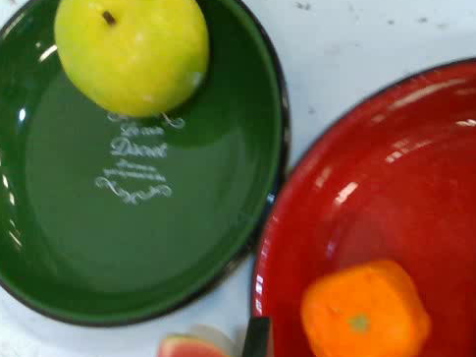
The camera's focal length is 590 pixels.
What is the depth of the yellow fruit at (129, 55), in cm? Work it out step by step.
Physical size ~ 8.3 cm
Opposite edges: (58, 55), (209, 55)
Size in the image = 209 - 58 = 151 px
Distance = focal length * physical size / size in the image = 590 * 8.3 / 151 = 32.4 cm
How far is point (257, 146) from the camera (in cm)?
34.9
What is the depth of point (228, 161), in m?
0.363
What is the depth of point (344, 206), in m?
0.337
